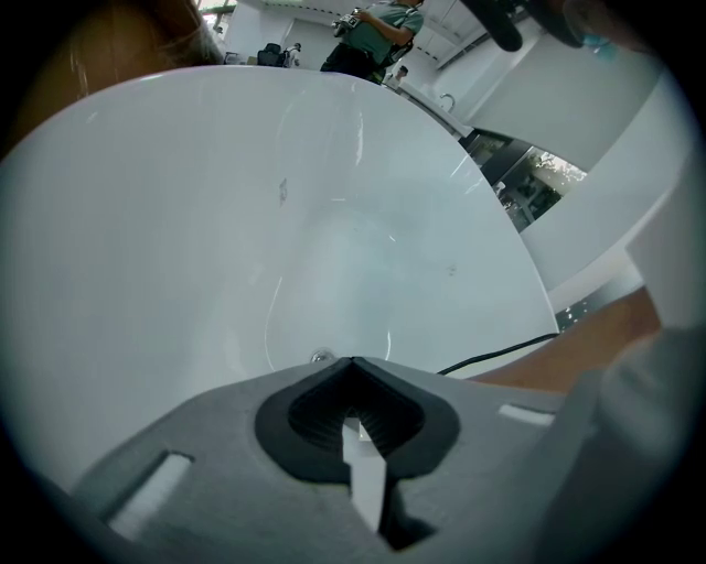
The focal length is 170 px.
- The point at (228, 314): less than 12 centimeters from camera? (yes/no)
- no
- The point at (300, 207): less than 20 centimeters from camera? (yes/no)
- no
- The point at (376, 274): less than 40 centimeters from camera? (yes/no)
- no
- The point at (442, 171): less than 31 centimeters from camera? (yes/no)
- no
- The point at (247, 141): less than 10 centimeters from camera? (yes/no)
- no
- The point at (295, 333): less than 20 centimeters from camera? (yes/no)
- no
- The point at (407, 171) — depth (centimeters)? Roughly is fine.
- ~66 centimeters
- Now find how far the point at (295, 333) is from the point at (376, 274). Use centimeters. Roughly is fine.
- ~34 centimeters
